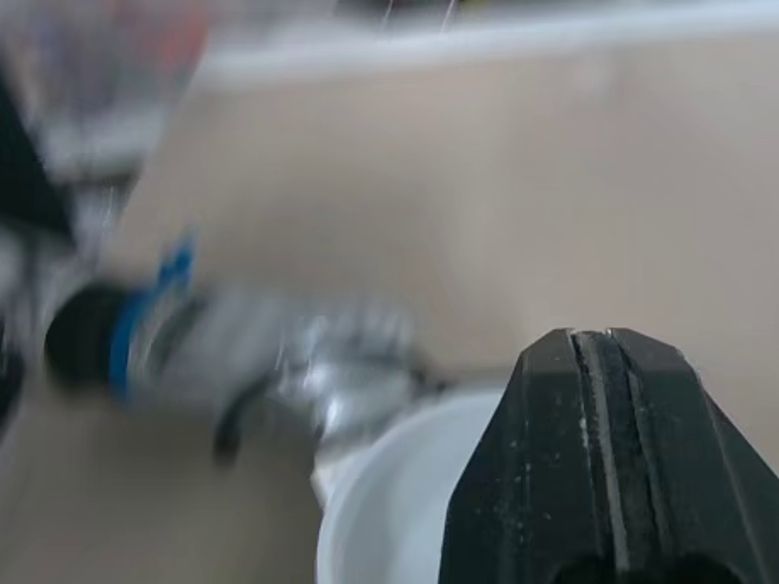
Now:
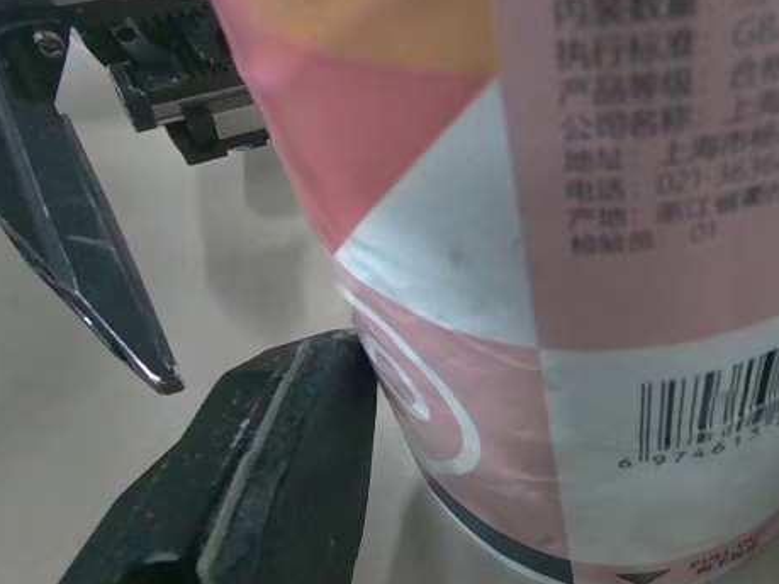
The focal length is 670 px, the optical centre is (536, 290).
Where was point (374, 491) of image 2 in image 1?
out of view
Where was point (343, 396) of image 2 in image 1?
on the gripper
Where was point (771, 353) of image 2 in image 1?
out of view
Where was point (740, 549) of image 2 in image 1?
out of view
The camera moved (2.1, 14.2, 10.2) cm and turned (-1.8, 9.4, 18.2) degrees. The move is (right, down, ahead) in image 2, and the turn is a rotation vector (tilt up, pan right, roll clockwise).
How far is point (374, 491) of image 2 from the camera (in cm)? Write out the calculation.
Same point in image 1: out of view, so can't triangulate
Depth ≈ 10.4 cm
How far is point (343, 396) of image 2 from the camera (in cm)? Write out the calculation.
Same point in image 1: it moves with the camera, so can't triangulate
Depth ≈ 7.7 cm
